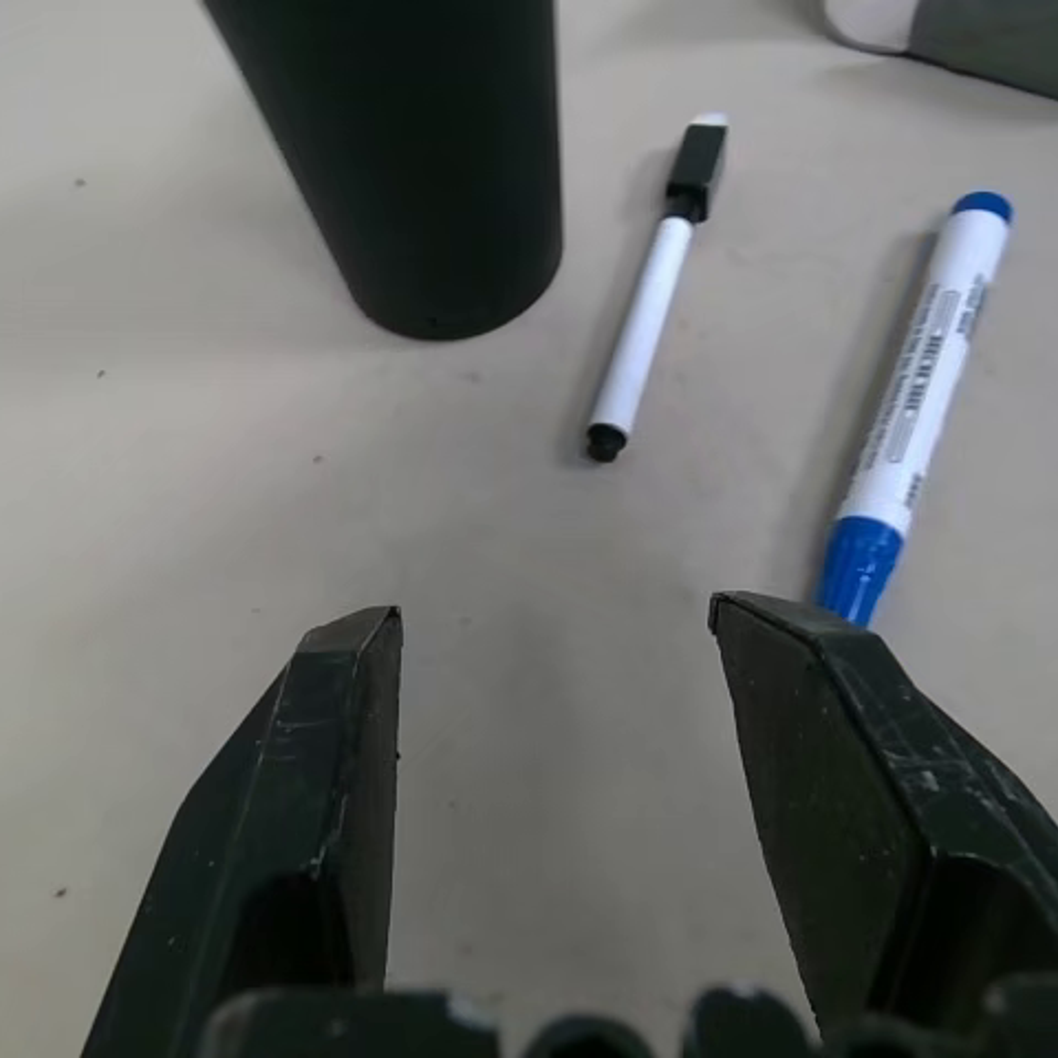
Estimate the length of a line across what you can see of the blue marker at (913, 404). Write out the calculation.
Real size ≈ 1.1 cm
Edges: (886, 395), (944, 416)
Apparent size = √((944 - 886)² + (416 - 395)²) = 62 px
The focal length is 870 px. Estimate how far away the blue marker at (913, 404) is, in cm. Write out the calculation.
Distance from the camera = focal length × real size / apparent size = 870 × 1.1 / 62 = 15.4 cm
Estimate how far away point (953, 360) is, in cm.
16.3
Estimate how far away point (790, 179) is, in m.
0.192
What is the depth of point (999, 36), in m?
0.201
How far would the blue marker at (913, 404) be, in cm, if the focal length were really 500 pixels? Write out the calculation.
Distance from the camera = focal length × real size / apparent size = 500 × 1.1 / 62 = 8.9 cm
